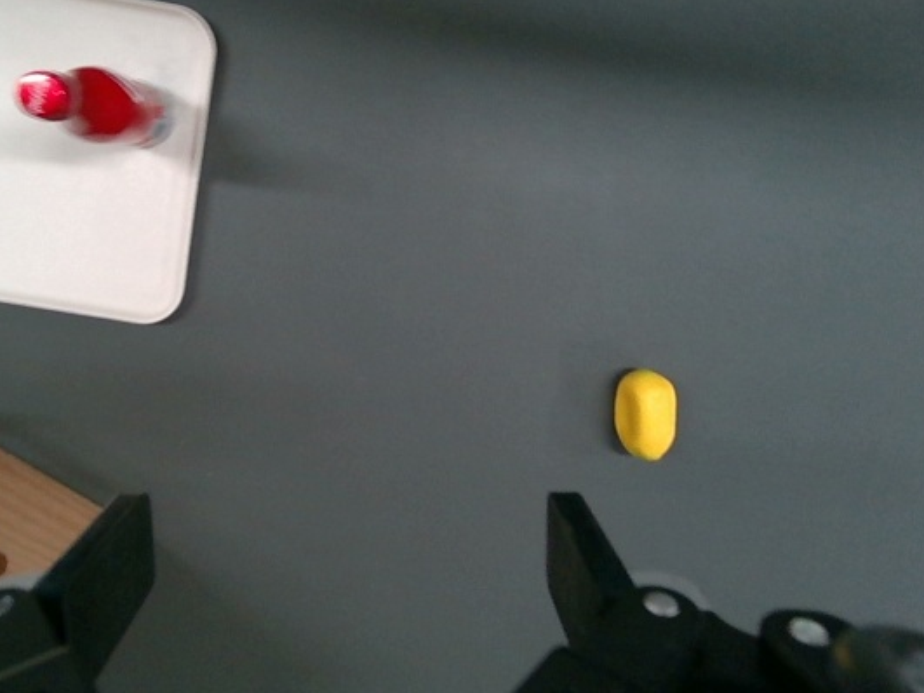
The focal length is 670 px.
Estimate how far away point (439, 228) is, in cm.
59.1
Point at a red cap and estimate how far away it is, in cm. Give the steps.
Position in the image: (46, 100)
Endpoints: (16, 95), (70, 95)
Size in pixels = 70 − 16 = 54 px
Physical size ≈ 3.1 cm
Distance from the camera = focal length × physical size / size in pixels = 670 × 3.1 / 54 = 38.5 cm
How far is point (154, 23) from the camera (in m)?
0.550
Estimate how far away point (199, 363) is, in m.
0.599
